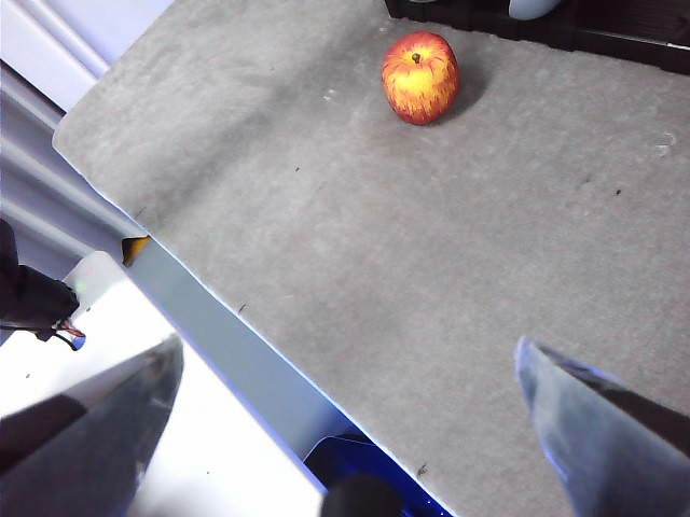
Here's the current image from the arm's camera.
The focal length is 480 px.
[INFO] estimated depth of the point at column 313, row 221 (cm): 46.6
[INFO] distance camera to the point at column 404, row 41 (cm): 43.5
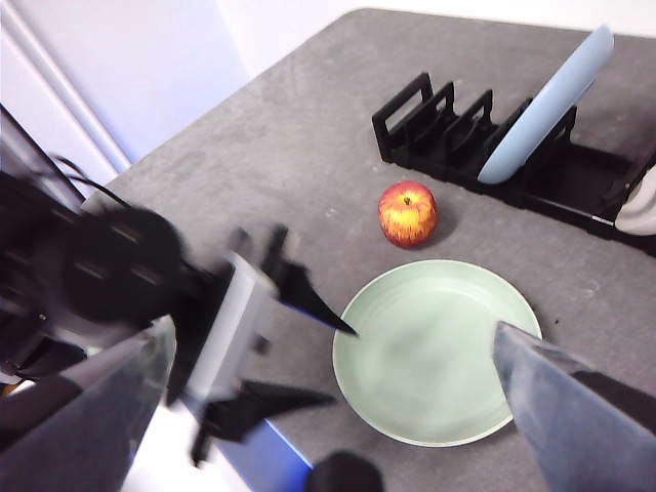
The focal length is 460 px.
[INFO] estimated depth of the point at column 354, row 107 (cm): 80.5
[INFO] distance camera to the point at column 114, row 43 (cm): 132.8
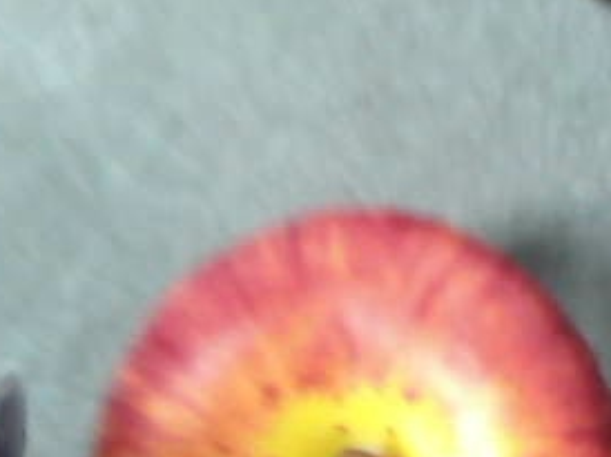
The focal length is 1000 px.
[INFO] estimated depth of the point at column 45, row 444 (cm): 18.9
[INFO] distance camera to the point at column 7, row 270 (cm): 20.2
